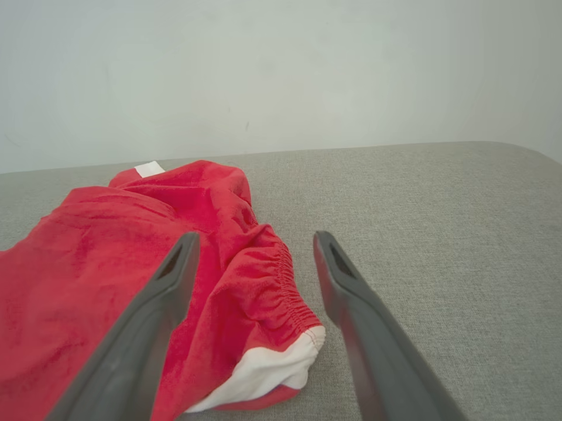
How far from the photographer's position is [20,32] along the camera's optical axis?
19.94 inches

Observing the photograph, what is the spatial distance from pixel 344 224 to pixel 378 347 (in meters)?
0.20

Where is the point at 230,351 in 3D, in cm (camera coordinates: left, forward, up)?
(2.6, 14.5, -7.4)

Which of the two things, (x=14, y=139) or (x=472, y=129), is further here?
(x=14, y=139)

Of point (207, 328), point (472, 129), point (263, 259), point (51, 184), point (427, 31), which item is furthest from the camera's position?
point (472, 129)

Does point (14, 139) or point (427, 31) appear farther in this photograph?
point (14, 139)

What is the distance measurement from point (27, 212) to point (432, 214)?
0.43 metres

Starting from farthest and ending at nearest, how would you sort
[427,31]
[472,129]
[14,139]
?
[14,139] → [472,129] → [427,31]

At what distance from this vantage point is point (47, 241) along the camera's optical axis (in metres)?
0.18

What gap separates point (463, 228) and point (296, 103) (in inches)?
15.29

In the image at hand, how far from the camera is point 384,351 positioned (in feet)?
0.21

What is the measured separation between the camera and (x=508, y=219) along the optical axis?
25.3 cm

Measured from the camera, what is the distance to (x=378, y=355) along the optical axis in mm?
63

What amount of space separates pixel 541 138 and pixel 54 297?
746 mm

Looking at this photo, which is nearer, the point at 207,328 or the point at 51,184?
the point at 207,328

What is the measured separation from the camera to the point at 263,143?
0.59 meters

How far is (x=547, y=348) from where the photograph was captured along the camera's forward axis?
0.515 feet

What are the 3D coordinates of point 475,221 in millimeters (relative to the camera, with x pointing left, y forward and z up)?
(-168, 252, -10)

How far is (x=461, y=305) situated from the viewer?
0.605ft

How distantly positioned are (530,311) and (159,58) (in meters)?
0.61

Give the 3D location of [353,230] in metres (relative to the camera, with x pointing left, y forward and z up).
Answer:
(-0.063, 0.250, -0.017)

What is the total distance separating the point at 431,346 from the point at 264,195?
20.4 centimetres

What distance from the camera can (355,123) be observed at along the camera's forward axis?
1.825 ft
